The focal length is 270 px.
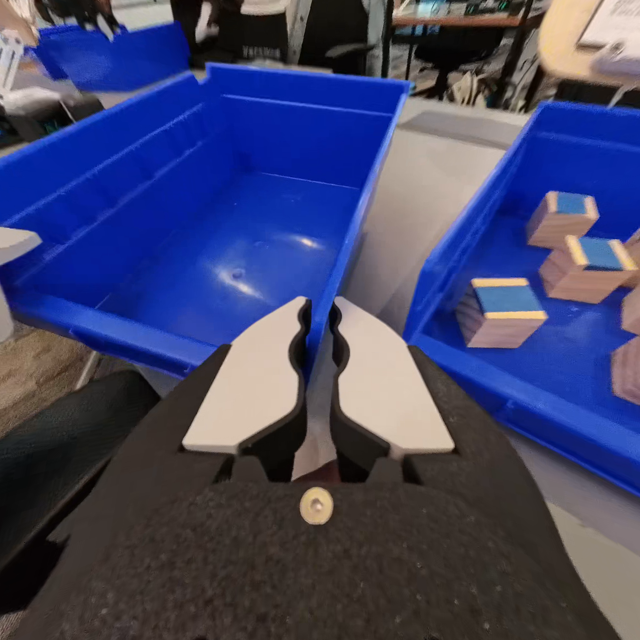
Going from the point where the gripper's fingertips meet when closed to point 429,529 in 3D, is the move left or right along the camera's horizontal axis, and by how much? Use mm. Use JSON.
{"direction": "right", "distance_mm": 20}

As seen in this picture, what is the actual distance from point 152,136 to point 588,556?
417 mm

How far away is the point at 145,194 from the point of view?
24.2 centimetres

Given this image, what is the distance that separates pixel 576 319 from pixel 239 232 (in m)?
0.32

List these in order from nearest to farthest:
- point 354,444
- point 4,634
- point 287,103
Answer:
point 354,444
point 287,103
point 4,634

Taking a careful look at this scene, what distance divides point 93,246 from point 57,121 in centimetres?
46.2

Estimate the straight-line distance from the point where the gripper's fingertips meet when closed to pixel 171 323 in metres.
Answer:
0.14

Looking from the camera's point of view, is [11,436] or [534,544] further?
[11,436]

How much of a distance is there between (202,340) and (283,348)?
0.14 meters

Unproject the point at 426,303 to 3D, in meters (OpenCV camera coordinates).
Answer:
(0.065, -0.010, 0.164)

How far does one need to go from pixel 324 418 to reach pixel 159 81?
3.563 feet

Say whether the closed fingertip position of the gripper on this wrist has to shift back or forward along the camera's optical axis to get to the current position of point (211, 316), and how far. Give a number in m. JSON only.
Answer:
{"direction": "forward", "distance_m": 0.077}

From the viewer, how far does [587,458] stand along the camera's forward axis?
0.14 m

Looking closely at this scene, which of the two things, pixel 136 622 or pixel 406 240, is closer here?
pixel 136 622

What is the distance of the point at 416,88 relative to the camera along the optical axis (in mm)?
2830

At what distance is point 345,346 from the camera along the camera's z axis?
0.311 ft

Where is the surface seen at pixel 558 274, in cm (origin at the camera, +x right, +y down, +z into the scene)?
(20.7, -3.9, 23.2)

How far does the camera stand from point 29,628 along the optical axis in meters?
0.04

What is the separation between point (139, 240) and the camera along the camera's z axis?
24.7cm

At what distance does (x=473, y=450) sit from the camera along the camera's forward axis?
0.06 m

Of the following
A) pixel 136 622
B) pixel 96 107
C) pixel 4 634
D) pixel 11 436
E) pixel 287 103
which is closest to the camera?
pixel 136 622

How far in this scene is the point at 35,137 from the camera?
1.459 ft

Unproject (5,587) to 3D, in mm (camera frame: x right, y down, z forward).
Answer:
(-237, 202, 203)

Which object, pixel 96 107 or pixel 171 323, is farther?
pixel 96 107

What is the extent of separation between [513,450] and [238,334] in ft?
0.61

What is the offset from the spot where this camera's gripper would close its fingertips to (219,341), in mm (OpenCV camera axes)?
(-77, 26, 64)

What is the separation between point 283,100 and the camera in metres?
0.28
